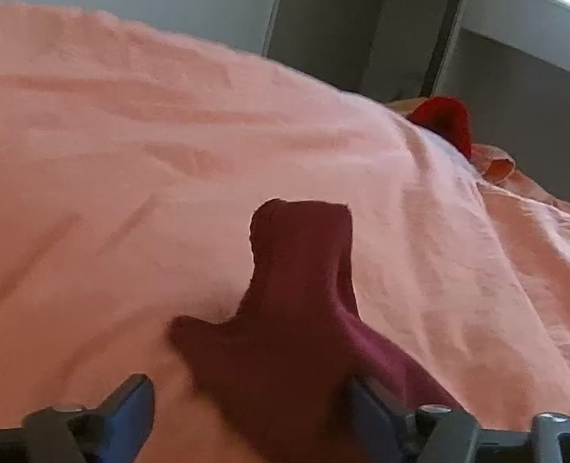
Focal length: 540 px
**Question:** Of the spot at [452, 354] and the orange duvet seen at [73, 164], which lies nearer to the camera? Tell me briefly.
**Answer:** The orange duvet seen at [73, 164].

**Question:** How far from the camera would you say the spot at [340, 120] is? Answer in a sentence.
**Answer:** The camera is 57.3 cm from the spot at [340, 120].

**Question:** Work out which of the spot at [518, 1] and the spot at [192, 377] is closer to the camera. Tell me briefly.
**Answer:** The spot at [192, 377].

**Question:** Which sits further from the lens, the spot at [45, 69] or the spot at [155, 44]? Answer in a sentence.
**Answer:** It's the spot at [155, 44].

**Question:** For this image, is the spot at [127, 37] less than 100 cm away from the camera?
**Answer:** yes

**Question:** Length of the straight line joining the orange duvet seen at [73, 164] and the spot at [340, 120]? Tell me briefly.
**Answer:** Around 35.8 cm, point to point.

